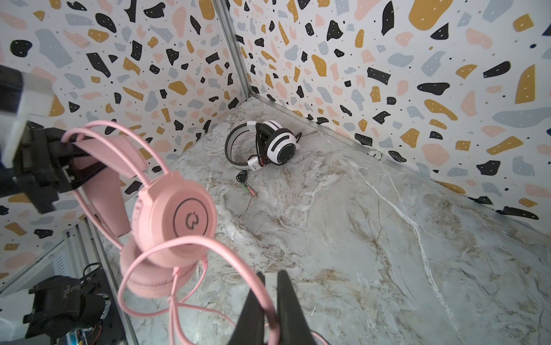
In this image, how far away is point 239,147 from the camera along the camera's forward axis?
2.228 feet

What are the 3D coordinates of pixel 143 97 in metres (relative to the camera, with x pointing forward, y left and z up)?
(0.610, 0.405, 0.219)

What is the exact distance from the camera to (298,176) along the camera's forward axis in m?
0.570

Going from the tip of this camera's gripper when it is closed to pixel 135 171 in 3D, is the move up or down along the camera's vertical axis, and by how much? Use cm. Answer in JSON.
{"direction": "up", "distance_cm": 5.0}

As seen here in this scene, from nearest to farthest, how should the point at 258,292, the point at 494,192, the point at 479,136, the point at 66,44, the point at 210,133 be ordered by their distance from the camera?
the point at 258,292, the point at 479,136, the point at 494,192, the point at 66,44, the point at 210,133

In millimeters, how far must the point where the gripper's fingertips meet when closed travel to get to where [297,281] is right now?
382

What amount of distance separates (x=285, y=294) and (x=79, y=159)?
0.328 m

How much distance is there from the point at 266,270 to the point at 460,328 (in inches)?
14.45

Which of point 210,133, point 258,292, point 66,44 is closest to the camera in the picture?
point 258,292

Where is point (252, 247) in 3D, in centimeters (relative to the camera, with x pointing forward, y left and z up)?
(48.7, 4.7, -18.0)

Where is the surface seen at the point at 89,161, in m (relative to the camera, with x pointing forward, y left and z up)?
(0.271, 0.256, 0.013)

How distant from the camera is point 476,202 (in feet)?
1.518

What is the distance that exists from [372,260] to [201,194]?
39.0 cm

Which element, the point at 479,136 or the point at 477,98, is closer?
the point at 477,98

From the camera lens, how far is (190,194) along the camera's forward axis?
0.232m

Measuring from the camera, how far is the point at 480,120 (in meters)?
0.361

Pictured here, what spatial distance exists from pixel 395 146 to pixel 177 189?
55.0cm

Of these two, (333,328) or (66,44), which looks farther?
(66,44)

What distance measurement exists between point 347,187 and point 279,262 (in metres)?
0.256

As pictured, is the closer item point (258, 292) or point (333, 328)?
point (258, 292)

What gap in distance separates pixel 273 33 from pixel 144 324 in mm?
780

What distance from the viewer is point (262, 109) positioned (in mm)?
765

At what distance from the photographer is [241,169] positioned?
596 millimetres

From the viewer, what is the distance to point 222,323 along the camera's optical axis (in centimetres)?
41.4

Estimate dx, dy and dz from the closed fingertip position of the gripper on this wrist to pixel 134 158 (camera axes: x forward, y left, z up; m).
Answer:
(0.128, 0.157, 0.064)

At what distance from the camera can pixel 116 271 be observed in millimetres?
525

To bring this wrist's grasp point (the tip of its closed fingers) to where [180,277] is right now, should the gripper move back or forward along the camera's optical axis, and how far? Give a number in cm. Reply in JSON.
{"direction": "forward", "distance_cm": 13.8}
